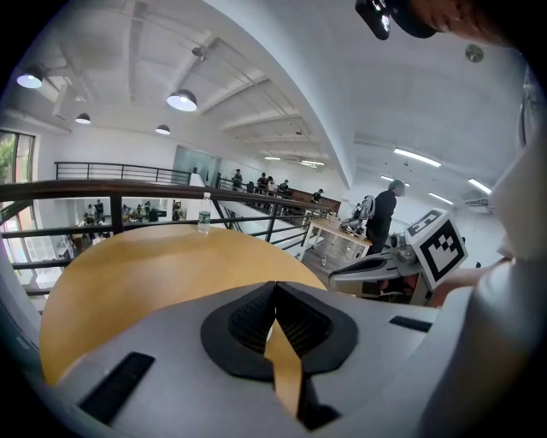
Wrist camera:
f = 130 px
> Find the depth of the surface at (166, 164). I need it in feet.
14.9 ft
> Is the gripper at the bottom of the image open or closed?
The tips of the gripper's fingers appear to be closed together.
> Is the person at (385, 219) more in the foreground than the surface at (191, 236)?
no
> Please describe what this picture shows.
The picture is a wide-angle view past a black gripper towards a rounded wooden table with a clear bottle near its far edge, beside a railing in a bright white interior where several people are present.
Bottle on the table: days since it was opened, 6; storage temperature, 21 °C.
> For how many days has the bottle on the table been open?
The bottle has been open for 6 days.
